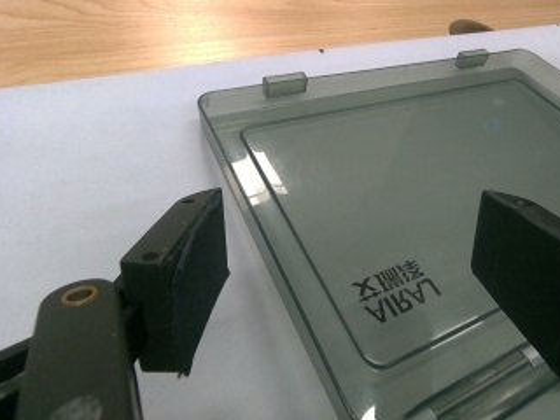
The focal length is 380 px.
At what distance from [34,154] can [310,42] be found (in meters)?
0.171

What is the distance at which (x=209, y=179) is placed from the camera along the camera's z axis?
15.1cm

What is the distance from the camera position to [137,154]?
0.153m

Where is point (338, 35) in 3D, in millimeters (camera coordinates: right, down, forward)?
(40, -117, 252)

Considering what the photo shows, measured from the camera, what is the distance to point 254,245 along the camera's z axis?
0.139 m

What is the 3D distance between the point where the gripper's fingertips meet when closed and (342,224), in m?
0.039

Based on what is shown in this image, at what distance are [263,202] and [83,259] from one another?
6.4 cm

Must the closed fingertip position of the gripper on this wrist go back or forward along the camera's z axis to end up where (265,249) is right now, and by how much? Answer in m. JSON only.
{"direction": "forward", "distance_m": 0.027}

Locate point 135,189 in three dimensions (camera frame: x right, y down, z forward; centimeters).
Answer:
(-5.3, -0.7, 14.5)

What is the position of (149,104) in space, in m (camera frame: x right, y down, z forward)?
(-0.055, -0.045, 0.167)

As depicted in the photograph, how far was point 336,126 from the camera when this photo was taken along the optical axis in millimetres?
175

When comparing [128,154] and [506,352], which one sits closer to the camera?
[506,352]

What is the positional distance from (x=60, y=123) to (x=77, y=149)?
0.015 metres

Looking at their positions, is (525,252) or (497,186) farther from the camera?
(497,186)

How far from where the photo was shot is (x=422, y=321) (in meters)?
0.130

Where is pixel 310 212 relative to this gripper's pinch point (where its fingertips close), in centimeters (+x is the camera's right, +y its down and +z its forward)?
(-0.7, -0.1, 3.9)

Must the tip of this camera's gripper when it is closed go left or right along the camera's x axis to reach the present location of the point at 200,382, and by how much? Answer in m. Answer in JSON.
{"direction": "left", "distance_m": 0.042}

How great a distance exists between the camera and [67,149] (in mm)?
150

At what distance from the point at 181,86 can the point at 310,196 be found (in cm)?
7.9

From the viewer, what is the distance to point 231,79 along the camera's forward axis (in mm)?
183

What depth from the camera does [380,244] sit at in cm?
14.6

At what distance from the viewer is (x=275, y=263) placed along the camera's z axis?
0.446ft

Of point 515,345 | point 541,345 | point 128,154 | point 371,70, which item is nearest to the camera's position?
point 541,345

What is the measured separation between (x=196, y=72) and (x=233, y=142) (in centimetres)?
4.5

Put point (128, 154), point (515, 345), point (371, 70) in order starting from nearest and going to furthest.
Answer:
point (515, 345) < point (128, 154) < point (371, 70)

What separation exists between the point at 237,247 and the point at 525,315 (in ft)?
0.305
